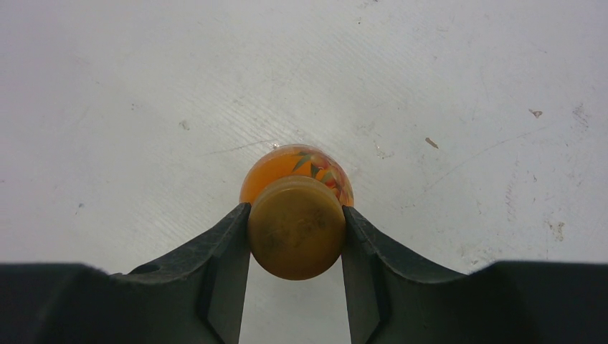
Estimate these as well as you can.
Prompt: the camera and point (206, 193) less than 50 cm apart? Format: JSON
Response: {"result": true}

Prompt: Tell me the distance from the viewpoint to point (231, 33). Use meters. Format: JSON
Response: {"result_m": 0.241}

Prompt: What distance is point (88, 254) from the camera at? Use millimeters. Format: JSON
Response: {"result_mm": 230}

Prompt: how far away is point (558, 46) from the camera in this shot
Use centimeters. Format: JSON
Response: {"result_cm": 25.6}

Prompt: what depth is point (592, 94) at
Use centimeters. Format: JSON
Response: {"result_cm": 25.6}

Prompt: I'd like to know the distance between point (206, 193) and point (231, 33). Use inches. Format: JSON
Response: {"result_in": 5.0}

